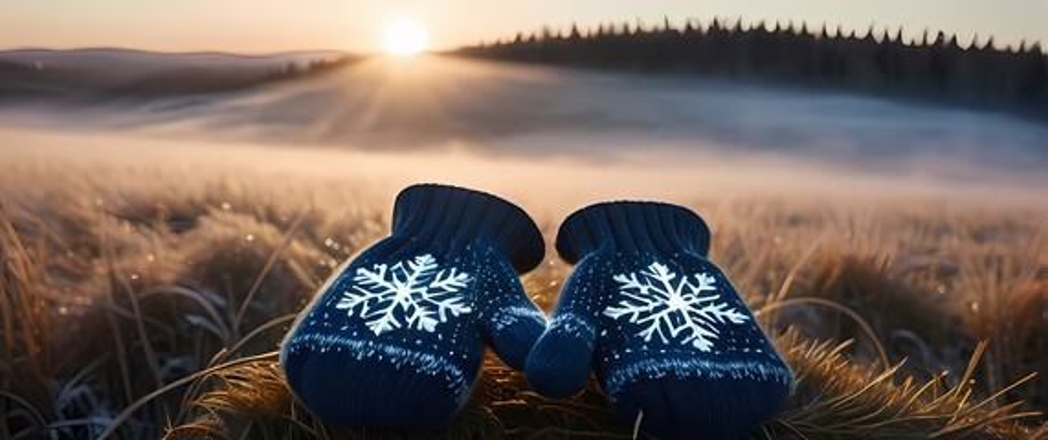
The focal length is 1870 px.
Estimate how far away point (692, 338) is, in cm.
127.0
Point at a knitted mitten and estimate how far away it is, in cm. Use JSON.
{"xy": [419, 312], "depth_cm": 126.6}
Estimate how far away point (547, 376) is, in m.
1.197
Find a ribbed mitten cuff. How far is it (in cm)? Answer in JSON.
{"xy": [468, 220], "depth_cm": 137.3}
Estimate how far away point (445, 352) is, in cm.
124.0
